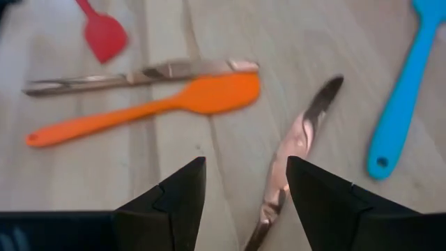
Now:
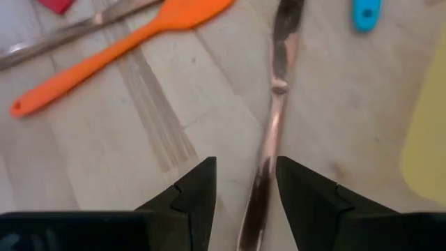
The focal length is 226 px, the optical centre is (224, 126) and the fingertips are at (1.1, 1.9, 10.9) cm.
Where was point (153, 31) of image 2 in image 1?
[170, 106]
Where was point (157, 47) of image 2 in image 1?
[170, 121]
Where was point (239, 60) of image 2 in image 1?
[240, 162]
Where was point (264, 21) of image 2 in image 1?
[277, 128]
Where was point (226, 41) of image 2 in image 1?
[234, 138]
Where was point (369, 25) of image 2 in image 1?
[382, 175]
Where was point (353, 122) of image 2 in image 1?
out of view
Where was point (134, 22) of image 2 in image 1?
[160, 92]
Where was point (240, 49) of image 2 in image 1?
[245, 150]
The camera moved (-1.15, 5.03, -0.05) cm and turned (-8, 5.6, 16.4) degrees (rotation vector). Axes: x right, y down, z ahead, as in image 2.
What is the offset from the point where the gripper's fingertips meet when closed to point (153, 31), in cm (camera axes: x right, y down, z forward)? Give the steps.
Same point in image 1: (170, 106)
Lens distortion: small
With the camera's turn undone = (170, 106) rotated by (8, -5.6, -16.4) degrees = (137, 93)
Parallax in y = 93 - 31 = 62 px
Pixels from centre = 93 - 126 = -33 px
Depth = (focal length · move down - pixels from centre · move ahead) / parallax = (226 · 5.03 - (-33) · (-0.05)) / 62 = (1136.78 - 1.65) / 62 = 1135.13 / 62 = 18.3 cm
Right of the camera = (x - centre x) · depth / focal length = (153 - 224) · 18.3 / 226 = -5.7 cm
Down from the camera = (y - centre y) · depth / focal length = (31 - 126) · 18.3 / 226 = -7.7 cm
From the fingertips = (right, down, depth) - fingertips = (-5.7, -7.7, 18.3) - (1.1, 1.9, 10.9) = (-6.8, -9.6, 7.4) cm
Would closing now pinch that exact spot? no
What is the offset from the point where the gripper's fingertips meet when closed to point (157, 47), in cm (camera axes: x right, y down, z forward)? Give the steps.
Same point in image 1: (170, 121)
Lens distortion: small
With the camera's turn undone = (170, 121) rotated by (8, -5.6, -16.4) degrees = (142, 108)
Parallax in y = 108 - 47 = 61 px
Pixels from centre = 108 - 126 = -18 px
Depth = (focal length · move down - pixels from centre · move ahead) / parallax = (226 · 5.03 - (-18) · (-0.05)) / 61 = (1136.78 - 0.9) / 61 = 1135.88 / 61 = 18.6 cm
Right of the camera = (x - centre x) · depth / focal length = (157 - 224) · 18.6 / 226 = -5.5 cm
Down from the camera = (y - centre y) · depth / focal length = (47 - 126) · 18.6 / 226 = -6.5 cm
From the fingertips = (right, down, depth) - fingertips = (-5.5, -6.5, 18.6) - (1.1, 1.9, 10.9) = (-6.6, -8.4, 7.7) cm
Would closing now pinch that exact spot? no
